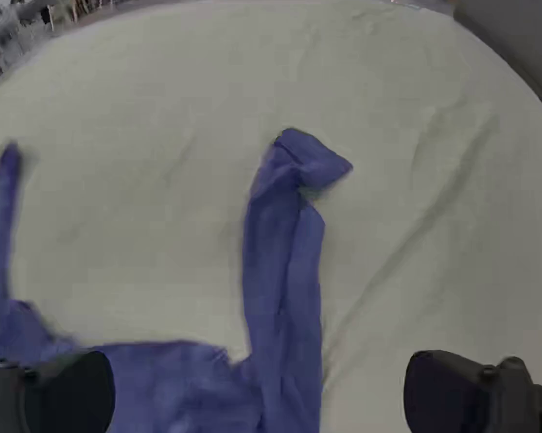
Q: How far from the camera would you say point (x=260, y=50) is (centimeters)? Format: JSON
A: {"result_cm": 49.0}
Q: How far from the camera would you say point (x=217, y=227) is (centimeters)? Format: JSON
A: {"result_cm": 27.2}
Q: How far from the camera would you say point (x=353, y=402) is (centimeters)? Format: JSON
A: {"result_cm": 18.1}
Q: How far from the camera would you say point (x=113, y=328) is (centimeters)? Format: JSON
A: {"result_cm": 21.5}
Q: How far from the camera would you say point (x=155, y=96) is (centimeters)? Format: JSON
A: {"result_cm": 41.7}
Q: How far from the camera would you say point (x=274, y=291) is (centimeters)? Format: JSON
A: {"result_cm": 23.0}
